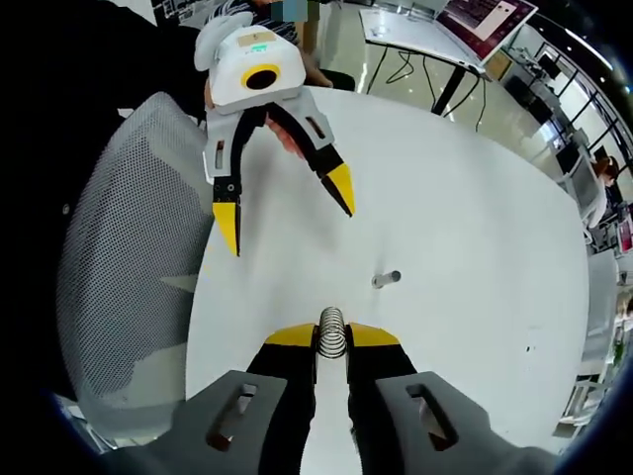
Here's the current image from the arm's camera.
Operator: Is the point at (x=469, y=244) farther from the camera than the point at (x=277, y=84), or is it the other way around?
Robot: the point at (x=469, y=244)
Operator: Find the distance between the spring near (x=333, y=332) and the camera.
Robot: about 111 millimetres
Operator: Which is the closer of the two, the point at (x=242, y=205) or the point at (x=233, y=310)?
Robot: the point at (x=233, y=310)
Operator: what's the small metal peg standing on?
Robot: The white tabletop
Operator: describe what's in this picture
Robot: A wrist-view shot of a yellow-tipped gripper holding a metal coil spring over a white table with a small peg on it, with a second similar gripper open at upper left and an office-like room behind.
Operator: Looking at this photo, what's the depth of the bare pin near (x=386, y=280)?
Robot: about 202 millimetres
